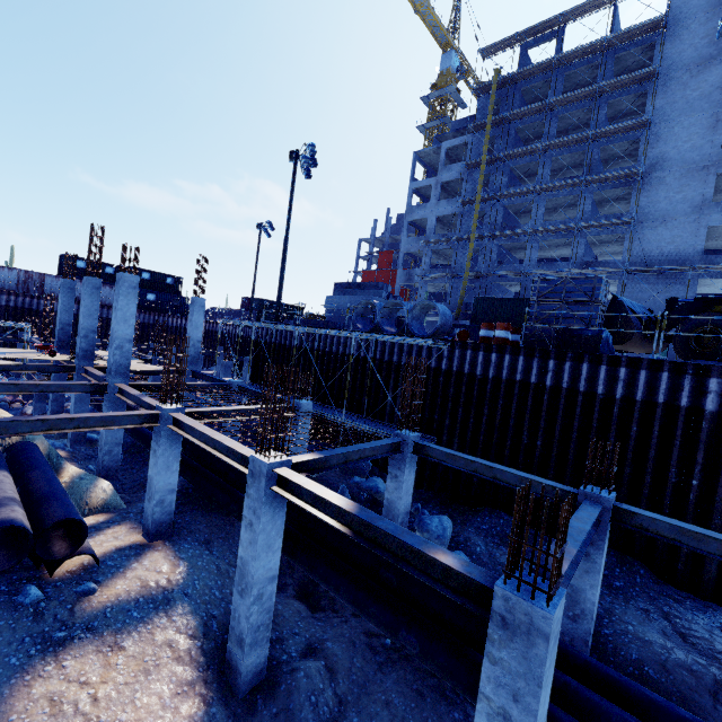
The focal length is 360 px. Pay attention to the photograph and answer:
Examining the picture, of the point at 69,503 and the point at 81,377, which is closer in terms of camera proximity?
the point at 69,503

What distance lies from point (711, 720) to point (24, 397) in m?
37.5

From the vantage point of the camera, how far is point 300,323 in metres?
23.3

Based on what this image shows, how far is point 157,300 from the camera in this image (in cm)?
4369

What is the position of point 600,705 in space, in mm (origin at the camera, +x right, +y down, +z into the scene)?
(3896, 5601, 5867)

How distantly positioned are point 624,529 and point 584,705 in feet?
21.8

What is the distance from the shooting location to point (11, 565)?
741 centimetres

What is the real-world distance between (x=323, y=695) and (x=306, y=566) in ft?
7.93

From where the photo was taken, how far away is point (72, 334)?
3600 cm

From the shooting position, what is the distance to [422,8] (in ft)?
167

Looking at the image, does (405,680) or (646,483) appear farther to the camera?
(646,483)

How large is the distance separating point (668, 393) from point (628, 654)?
22.2 ft

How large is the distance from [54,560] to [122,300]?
343 inches

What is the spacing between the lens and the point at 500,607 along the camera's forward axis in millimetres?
4016

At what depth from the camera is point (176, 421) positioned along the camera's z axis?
1022 centimetres

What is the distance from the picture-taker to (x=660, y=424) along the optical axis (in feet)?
34.3

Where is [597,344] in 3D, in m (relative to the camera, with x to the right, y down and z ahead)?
(8.17, -0.57, 12.48)

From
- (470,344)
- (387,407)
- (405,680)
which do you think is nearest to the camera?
(405,680)

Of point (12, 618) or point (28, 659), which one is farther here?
point (12, 618)

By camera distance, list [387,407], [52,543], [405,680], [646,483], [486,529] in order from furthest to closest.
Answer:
[387,407] > [486,529] > [646,483] > [52,543] > [405,680]

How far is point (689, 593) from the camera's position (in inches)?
392

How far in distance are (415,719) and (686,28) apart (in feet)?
155

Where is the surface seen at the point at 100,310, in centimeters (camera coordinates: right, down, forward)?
(-2708, -523, 3759)
